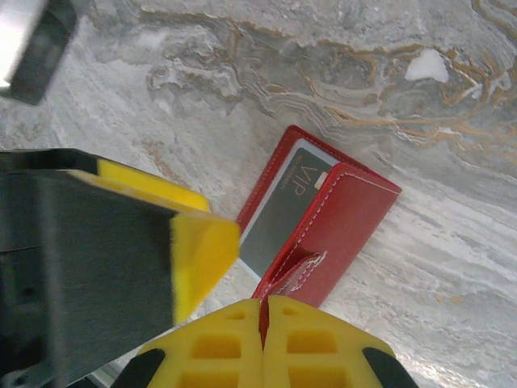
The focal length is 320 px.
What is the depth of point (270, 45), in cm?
22.1
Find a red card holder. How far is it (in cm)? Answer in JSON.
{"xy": [354, 198], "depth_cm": 13.8}
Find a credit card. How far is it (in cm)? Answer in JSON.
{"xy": [300, 177], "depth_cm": 19.5}
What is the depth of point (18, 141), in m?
0.40
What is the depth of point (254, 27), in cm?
22.7
